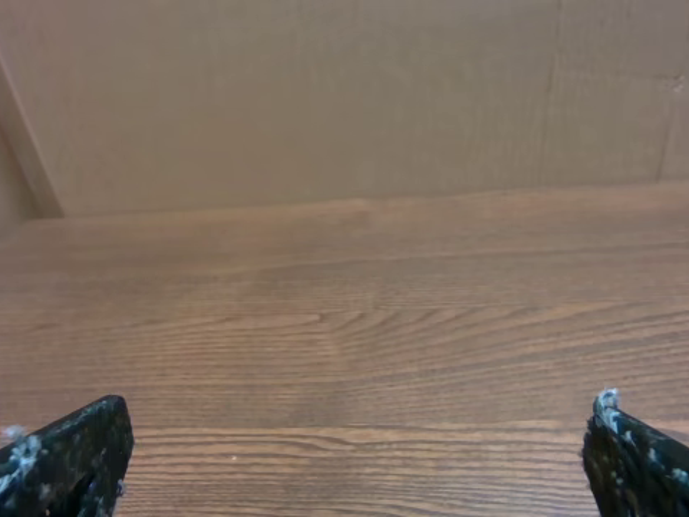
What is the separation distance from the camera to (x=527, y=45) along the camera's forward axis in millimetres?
517

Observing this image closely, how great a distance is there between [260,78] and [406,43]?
0.590 ft

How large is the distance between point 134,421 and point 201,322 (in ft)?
0.363

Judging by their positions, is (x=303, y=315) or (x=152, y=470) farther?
(x=303, y=315)

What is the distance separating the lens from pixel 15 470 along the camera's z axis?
6.7cm

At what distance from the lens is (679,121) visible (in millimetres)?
537

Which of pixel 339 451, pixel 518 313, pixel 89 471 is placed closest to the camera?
pixel 89 471

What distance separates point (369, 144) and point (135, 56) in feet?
0.997

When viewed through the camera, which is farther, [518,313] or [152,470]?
[518,313]

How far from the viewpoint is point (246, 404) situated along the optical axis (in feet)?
1.090

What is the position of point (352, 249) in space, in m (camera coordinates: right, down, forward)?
(0.009, -0.010, 0.507)

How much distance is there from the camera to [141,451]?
1.012 ft

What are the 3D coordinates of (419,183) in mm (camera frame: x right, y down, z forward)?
(100, -99, 611)

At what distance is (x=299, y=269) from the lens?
1.589ft

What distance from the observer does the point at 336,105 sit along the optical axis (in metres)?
0.575

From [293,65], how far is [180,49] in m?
0.138

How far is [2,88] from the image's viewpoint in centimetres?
61.8
